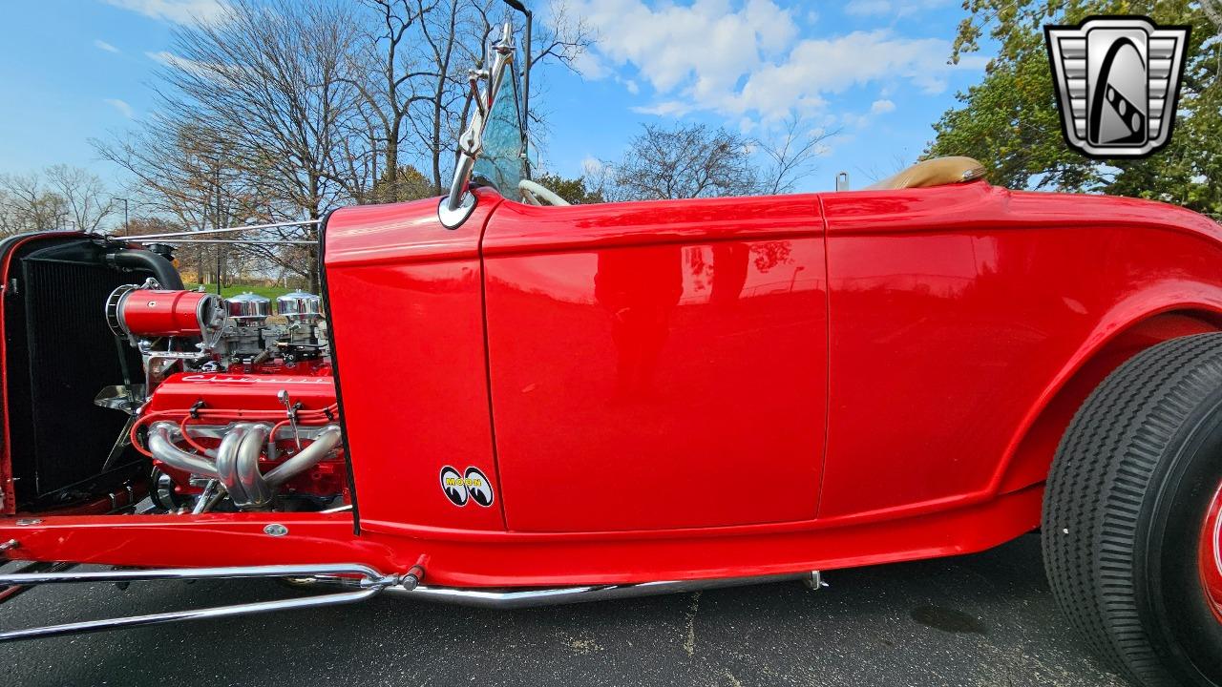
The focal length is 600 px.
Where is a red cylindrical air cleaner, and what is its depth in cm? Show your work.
Pixel: (160, 312)
Edges: (107, 312), (218, 312)
Apparent size = 218 − 107 = 111 px
Real size ≈ 25.5 cm
Depth = focal length × real size / apparent size = 600 × 25.5 / 111 = 137.8 cm
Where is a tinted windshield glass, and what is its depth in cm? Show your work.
Pixel: (504, 140)
Edges: (501, 194), (511, 65)
Apparent size = √((511 − 501)² + (194 − 65)²) = 129 px
Real size ≈ 31.2 cm
Depth = focal length × real size / apparent size = 600 × 31.2 / 129 = 145.1 cm
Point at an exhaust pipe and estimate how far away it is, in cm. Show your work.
Pixel: (243, 459)
Edges: (153, 456), (334, 448)
Apparent size = √((334 − 153)² + (456 − 448)²) = 181 px
Real size ≈ 37.0 cm
Depth = focal length × real size / apparent size = 600 × 37.0 / 181 = 122.7 cm
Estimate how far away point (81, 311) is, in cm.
136.7
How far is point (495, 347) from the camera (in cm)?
100.4
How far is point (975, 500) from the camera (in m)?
1.085
